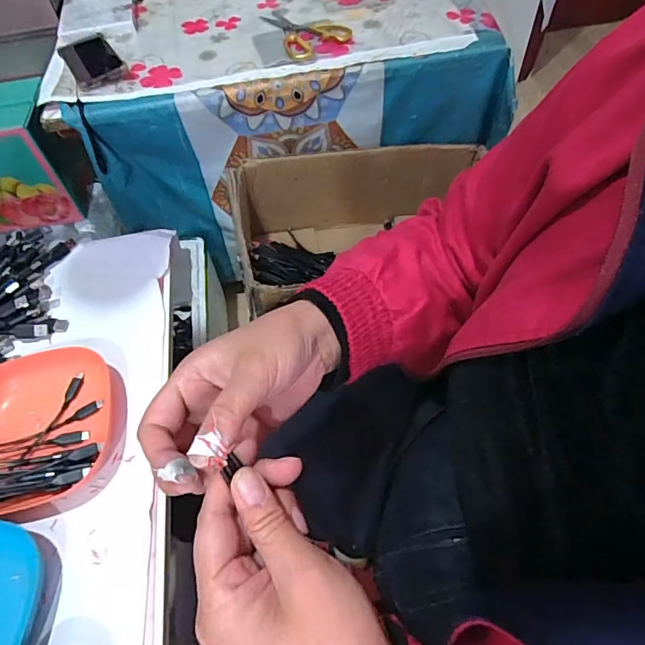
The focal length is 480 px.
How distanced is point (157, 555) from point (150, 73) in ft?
2.22

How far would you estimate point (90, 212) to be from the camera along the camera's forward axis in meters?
1.05

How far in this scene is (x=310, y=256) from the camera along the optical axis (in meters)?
0.79

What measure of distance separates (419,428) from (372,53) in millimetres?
586

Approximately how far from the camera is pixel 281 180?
82.0 centimetres

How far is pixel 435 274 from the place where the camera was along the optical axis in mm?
383

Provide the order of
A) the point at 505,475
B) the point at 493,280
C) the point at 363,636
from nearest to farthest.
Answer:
1. the point at 363,636
2. the point at 505,475
3. the point at 493,280

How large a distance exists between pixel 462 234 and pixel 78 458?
36.9 cm

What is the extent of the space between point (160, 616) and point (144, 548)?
0.05 m

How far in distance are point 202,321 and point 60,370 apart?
1.343ft

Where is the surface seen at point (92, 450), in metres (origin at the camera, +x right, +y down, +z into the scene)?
(-0.197, 0.106, 0.416)

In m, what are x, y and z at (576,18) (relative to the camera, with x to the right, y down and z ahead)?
(0.852, -1.029, 1.548)

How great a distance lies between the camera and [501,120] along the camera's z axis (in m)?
0.79

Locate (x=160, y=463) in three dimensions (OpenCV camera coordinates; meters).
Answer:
(-0.087, 0.073, 0.262)

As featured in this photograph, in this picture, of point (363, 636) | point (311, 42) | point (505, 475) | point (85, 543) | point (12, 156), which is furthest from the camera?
point (12, 156)

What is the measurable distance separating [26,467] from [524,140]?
0.46 meters

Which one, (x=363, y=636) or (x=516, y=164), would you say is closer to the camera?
(x=363, y=636)

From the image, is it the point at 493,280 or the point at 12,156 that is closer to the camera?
the point at 493,280

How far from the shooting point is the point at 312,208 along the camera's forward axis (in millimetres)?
884

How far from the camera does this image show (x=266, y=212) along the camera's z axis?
34.23 inches

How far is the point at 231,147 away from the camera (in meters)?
0.77

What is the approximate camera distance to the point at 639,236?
0.20 meters

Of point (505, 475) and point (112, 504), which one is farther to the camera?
point (112, 504)
